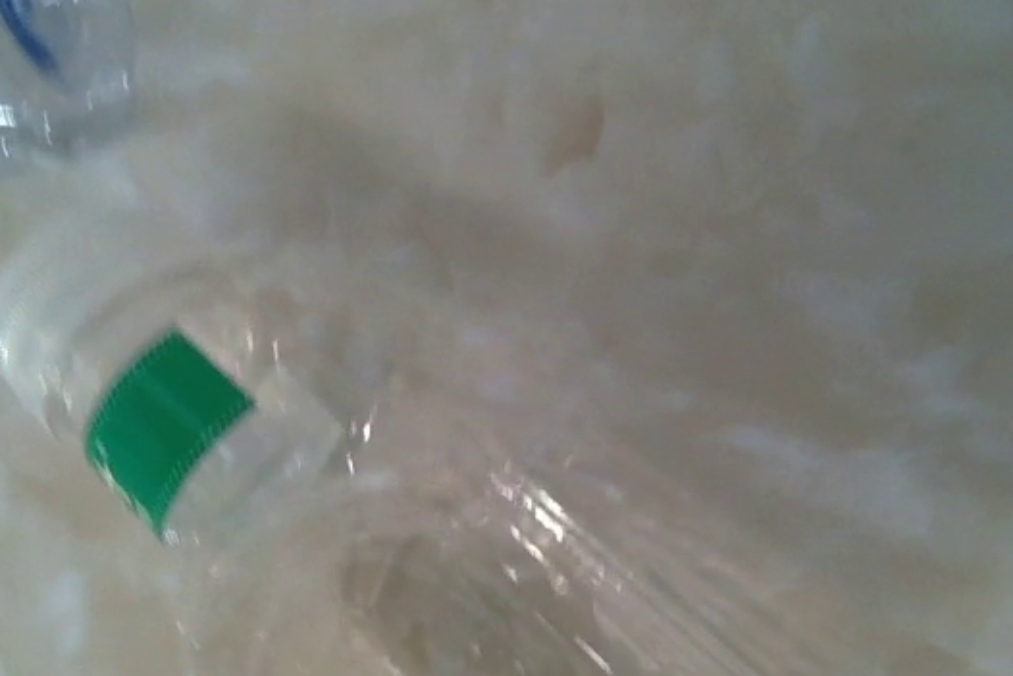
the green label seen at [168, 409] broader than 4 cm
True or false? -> False.
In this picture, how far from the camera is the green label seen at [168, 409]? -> Approximately 0.110 m.
